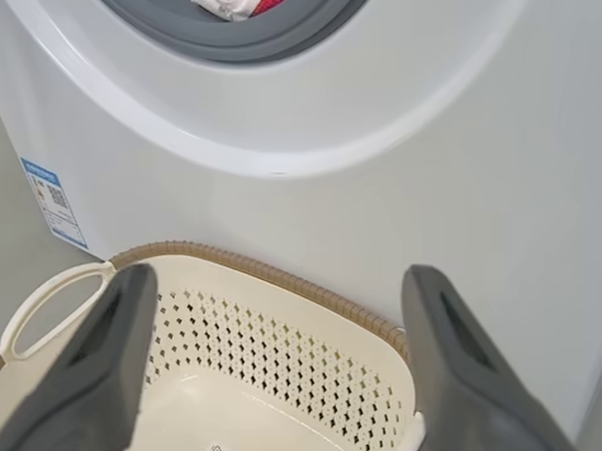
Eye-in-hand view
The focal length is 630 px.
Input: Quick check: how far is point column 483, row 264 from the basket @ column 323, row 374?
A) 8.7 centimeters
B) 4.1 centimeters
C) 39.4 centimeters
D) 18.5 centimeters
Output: D) 18.5 centimeters
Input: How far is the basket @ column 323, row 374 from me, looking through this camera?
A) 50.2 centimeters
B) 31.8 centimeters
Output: A) 50.2 centimeters
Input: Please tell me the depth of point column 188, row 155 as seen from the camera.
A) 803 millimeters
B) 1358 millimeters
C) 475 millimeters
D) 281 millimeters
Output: C) 475 millimeters
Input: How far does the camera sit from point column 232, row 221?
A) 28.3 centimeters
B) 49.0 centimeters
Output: B) 49.0 centimeters
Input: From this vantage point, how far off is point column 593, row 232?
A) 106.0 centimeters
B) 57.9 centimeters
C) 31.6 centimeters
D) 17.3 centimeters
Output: C) 31.6 centimeters
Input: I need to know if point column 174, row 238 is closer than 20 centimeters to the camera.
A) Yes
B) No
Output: B) No
